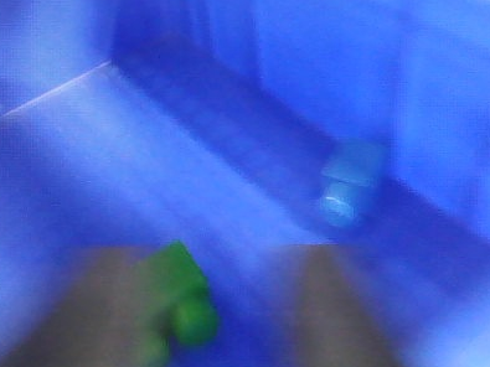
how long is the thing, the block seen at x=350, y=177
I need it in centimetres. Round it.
About 6 cm.
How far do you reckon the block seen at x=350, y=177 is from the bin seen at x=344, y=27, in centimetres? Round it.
About 10 cm.
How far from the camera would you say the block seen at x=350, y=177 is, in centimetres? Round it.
About 39 cm.
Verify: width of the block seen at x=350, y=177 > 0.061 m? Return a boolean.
False
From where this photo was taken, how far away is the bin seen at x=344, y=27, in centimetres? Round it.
About 39 cm.
